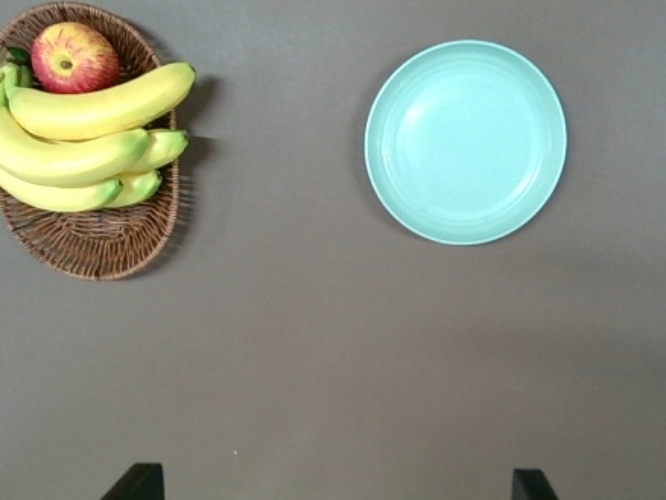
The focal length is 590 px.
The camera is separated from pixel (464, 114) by 59.6 centimeters.
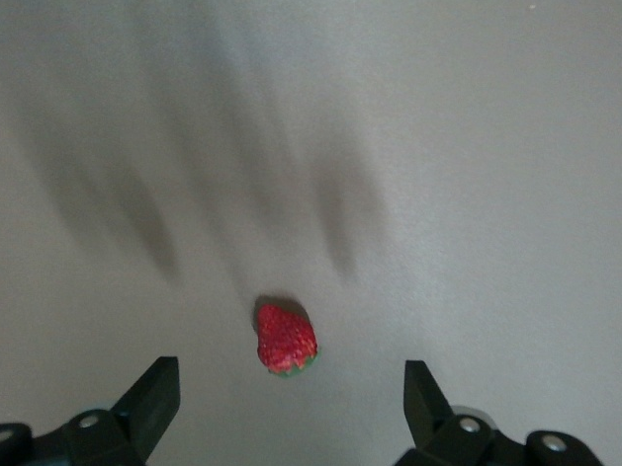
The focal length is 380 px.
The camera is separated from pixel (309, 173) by 18.7 centimeters.
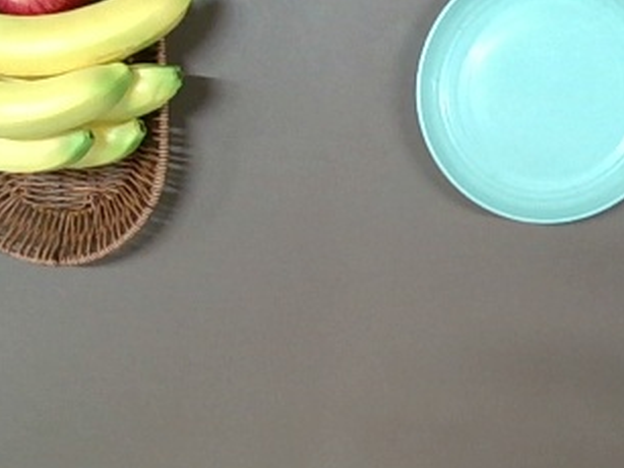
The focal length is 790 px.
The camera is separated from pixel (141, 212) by 65.5 centimeters.
